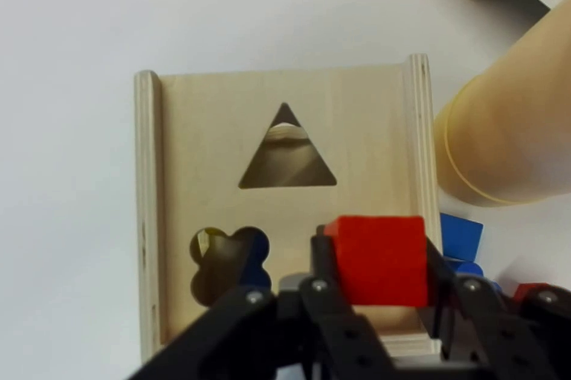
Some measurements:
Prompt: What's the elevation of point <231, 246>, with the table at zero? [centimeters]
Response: 12.7 cm

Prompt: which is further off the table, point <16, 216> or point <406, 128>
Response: point <406, 128>

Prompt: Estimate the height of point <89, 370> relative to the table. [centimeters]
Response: 0.0 cm

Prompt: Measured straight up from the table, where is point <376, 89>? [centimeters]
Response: 13.1 cm

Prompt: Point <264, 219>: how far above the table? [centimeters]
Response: 13.0 cm

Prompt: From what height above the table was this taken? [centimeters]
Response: 34.4 cm

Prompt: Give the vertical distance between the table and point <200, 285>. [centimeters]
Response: 12.9 cm

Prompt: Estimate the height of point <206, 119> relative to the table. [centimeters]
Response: 12.9 cm

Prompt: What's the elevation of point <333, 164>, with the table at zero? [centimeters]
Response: 12.9 cm

